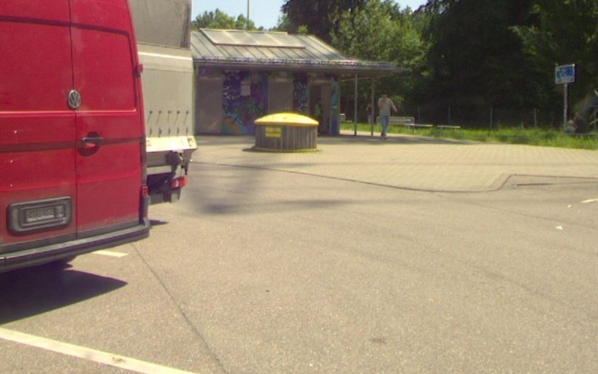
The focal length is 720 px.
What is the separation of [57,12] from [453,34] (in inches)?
2115

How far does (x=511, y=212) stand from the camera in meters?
11.0

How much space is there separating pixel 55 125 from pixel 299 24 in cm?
5983

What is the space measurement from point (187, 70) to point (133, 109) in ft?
11.3

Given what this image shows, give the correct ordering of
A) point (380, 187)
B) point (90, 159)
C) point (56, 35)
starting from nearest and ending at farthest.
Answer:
point (56, 35) → point (90, 159) → point (380, 187)

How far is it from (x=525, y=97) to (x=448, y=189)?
1563 inches

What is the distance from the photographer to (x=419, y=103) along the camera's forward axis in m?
63.0

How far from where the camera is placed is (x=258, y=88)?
1163 inches

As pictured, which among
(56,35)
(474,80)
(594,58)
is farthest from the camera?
(474,80)

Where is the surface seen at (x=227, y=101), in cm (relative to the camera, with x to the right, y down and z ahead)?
(-295, -334, 2914)

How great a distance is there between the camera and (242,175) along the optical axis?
1562 centimetres

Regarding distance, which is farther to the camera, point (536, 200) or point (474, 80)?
point (474, 80)

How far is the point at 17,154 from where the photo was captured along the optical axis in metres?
4.88

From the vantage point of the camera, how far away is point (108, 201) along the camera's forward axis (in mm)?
5718

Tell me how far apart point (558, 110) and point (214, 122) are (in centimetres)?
3057

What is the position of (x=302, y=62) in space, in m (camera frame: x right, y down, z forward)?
(0.12, -4.77, 28.58)

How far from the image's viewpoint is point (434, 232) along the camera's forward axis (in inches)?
359

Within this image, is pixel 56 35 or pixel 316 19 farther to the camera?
pixel 316 19

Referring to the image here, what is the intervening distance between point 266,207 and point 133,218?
5.10m

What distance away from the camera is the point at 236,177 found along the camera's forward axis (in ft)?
49.9

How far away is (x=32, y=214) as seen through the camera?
499 cm

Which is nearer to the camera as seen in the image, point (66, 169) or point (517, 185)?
point (66, 169)

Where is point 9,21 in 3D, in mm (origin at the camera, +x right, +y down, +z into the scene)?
(-2042, -1111, 4754)
